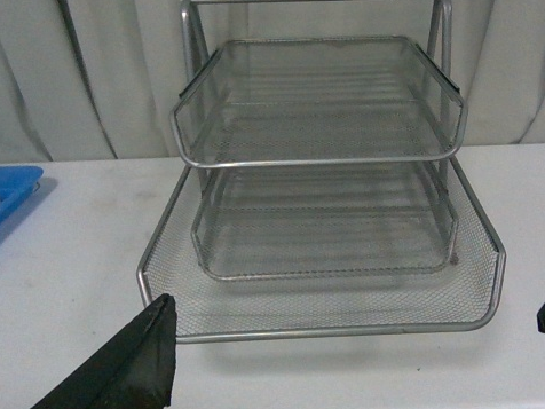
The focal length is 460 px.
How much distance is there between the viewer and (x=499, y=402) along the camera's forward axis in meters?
0.359

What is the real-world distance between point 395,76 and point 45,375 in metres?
0.567

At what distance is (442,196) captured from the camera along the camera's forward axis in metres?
0.449

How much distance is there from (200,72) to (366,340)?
1.108 ft

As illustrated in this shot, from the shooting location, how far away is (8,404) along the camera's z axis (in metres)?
0.406

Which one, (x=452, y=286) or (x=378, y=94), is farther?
(x=378, y=94)

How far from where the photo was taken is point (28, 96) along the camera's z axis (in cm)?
71.2

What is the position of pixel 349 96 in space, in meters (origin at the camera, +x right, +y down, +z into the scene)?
(0.118, -0.164, 0.683)

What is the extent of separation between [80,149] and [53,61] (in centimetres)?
15.1

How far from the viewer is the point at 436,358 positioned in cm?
40.1

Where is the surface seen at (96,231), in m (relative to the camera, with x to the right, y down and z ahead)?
(-0.228, 0.036, 0.614)

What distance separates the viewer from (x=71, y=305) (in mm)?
502

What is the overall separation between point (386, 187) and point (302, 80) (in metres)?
0.201

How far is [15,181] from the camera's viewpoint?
69.7 cm

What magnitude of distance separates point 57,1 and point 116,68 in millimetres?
111

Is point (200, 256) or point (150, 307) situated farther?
point (200, 256)

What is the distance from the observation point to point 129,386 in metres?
0.080

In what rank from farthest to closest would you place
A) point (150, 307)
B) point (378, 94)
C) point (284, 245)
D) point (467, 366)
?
point (378, 94) → point (284, 245) → point (467, 366) → point (150, 307)

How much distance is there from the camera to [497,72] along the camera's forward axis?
64.9 centimetres

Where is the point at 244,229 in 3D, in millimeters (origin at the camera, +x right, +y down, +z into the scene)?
(-35, 32, 585)

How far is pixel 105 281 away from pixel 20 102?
0.369 m

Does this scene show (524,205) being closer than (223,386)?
No

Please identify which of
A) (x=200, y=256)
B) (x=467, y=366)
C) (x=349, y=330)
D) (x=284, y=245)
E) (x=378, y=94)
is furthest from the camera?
(x=378, y=94)
